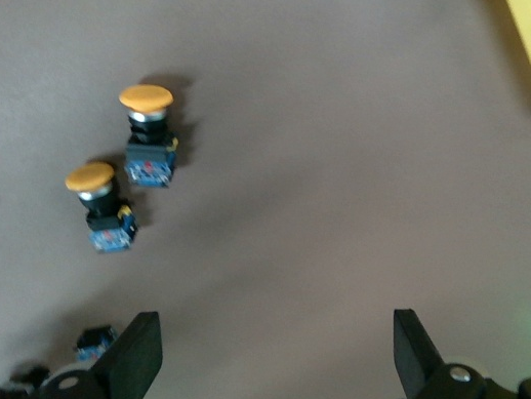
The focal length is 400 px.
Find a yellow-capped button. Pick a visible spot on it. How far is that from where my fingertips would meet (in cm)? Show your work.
Where the fingertips would meet: at (277, 318), depth ≈ 16.4 cm
Yellow-capped button: at (140, 97), depth ≈ 30.1 cm
Ahead = object depth − fingertip depth = 30.1 − 16.4 = 13.7 cm
Right of the fingertips ≈ -11.3 cm
Down from the fingertips ≈ -11.8 cm
Straight-line distance = √(ahead² + right² + down²) = √(13.7² + (-11.3)² + (-11.8)²) = 21.3 cm
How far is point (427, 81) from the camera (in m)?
0.336
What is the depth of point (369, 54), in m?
0.322
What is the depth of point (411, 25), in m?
0.313
